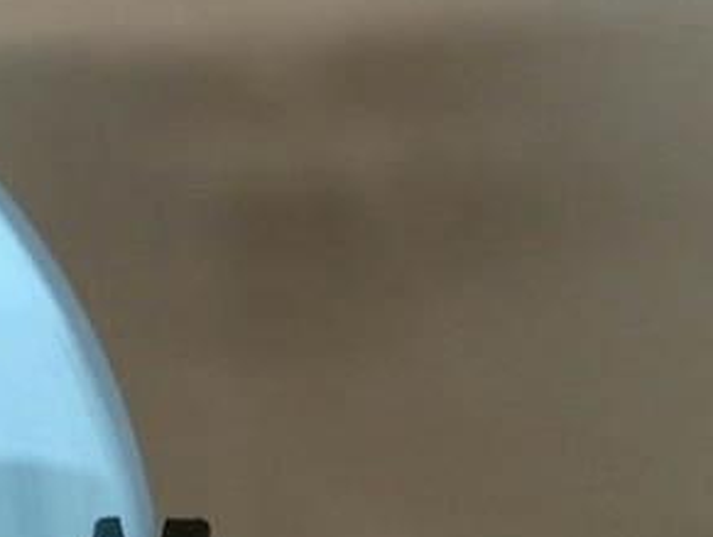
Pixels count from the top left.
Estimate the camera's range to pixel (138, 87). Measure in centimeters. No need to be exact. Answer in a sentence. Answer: Along the camera's viewing axis, pixel (138, 87) is 35 cm out.
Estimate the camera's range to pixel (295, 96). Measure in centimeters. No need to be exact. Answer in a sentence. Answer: Along the camera's viewing axis, pixel (295, 96) is 34 cm out.
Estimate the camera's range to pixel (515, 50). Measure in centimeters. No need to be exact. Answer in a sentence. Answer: Along the camera's viewing axis, pixel (515, 50) is 32 cm out.
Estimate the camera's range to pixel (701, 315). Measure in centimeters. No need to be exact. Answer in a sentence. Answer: Along the camera's viewing axis, pixel (701, 315) is 33 cm out.
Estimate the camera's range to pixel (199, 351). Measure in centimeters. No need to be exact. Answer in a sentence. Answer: Along the camera's viewing axis, pixel (199, 351) is 37 cm out.
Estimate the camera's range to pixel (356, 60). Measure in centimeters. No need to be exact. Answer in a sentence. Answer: Along the camera's viewing axis, pixel (356, 60) is 33 cm out.
